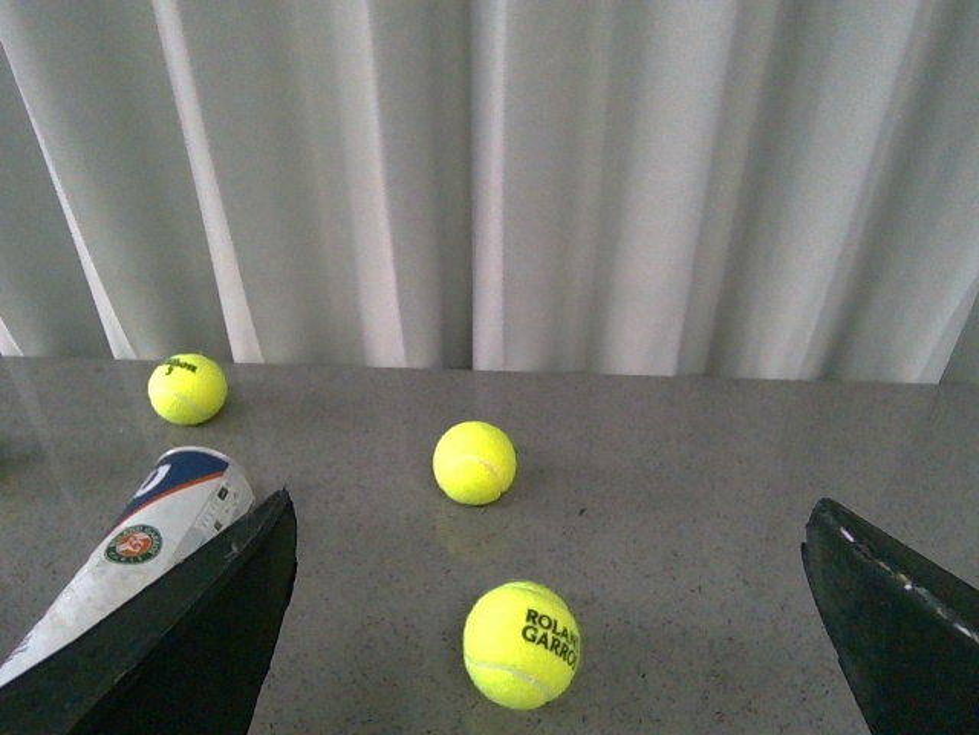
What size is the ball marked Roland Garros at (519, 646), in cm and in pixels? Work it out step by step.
Actual size ≈ 6.7 cm
Edges: (467, 670), (575, 622)
Apparent size = √((575 − 467)² + (670 − 622)²) = 118 px
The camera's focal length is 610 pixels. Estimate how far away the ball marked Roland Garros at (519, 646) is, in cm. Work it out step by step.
Depth = focal length × actual size / apparent size = 610 × 6.7 / 118 = 34.6 cm
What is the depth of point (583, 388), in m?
0.684
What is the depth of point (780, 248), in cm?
64.4
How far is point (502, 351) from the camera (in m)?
0.693
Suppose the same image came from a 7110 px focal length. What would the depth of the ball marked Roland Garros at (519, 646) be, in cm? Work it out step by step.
Depth = focal length × actual size / apparent size = 7110 × 6.7 / 118 = 403.7 cm
